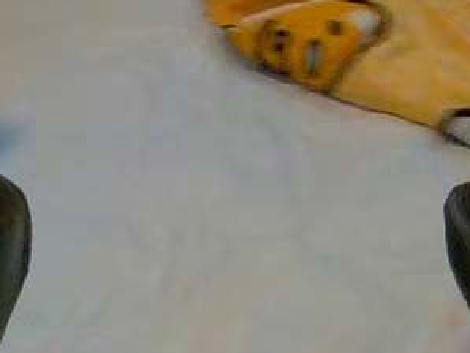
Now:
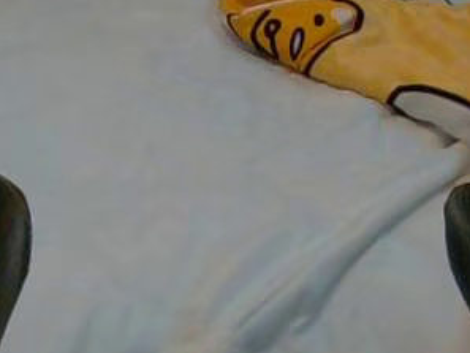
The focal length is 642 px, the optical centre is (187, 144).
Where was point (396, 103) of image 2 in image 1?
[450, 130]
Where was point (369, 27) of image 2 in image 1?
[394, 32]
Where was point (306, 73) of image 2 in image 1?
[327, 93]
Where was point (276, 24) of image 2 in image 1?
[284, 36]
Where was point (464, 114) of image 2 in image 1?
out of view
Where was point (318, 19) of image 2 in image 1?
[334, 27]
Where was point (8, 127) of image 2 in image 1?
out of view
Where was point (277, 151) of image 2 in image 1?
[331, 216]
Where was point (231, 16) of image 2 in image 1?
[229, 28]
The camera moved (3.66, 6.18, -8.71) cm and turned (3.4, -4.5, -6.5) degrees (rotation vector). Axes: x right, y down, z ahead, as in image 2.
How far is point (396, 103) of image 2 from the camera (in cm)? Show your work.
Match in image 1: (450, 130)
Lens distortion: small
With the camera's turn undone = (450, 130) rotated by (-3.4, 4.5, 6.5) degrees = (509, 202)
Parallax in x = 509 - 396 = 113 px
Pixels from centre = 509 - 187 = 322 px
Depth = (focal length · move right - pixels from centre · move ahead) / parallax = (642 · 3.66 - 322 · (-8.71)) / 113 = (2349.72 - (-2804.62)) / 113 = 5154.34 / 113 = 45.6 cm
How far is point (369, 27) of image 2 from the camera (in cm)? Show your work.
Match in image 1: (394, 32)
Lens distortion: small
With the camera's turn undone = (394, 32) rotated by (-3.4, 4.5, 6.5) degrees = (459, 96)
Parallax in x = 459 - 369 = 90 px
Pixels from centre = 459 - 187 = 272 px
Depth = (focal length · move right - pixels from centre · move ahead) / parallax = (642 · 3.66 - 272 · (-8.71)) / 90 = (2349.72 - (-2369.12)) / 90 = 4718.84 / 90 = 52.4 cm
